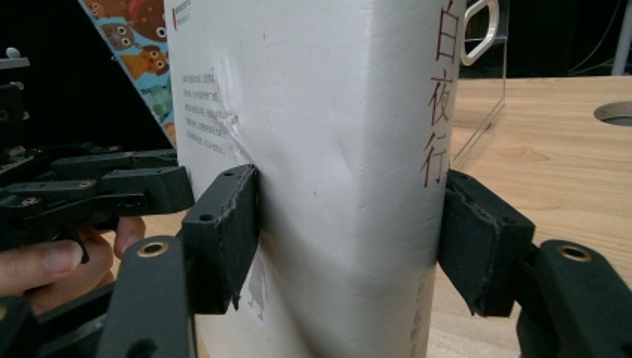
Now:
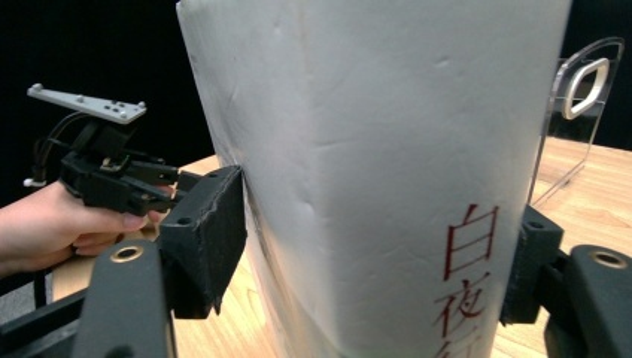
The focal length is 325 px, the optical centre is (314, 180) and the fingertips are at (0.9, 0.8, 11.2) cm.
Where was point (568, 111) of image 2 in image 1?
[464, 57]
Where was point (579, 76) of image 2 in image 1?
[466, 15]
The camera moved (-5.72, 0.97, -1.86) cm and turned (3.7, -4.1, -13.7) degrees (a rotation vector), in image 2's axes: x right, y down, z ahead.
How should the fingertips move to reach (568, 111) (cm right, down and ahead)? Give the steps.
Same point in image 1: (464, 57)
Lens distortion: small
Without the rotation = (464, 57) rotated by (-3.7, 4.1, 13.7) degrees = (513, 118)
Shift in x = 513 - 568 = -55 px
Pixels from centre = 513 - 314 = 199 px
Depth = (focal length * move right - pixels from centre * move ahead) / shift = (325 * (-5.72) - 199 * (-1.86)) / (-55) = (-1859 - (-370.14)) / (-55) = -1488.86 / (-55) = 27.1 cm
Right of the camera ≈ 21.5 cm
Down from the camera ≈ -5.8 cm
From the fingertips = (right, down, depth) - fingertips = (21.5, -5.8, 27.1) - (0.9, 0.8, 11.2) = (20.6, -6.6, 15.9) cm
Would closing now pinch that exact spot? no
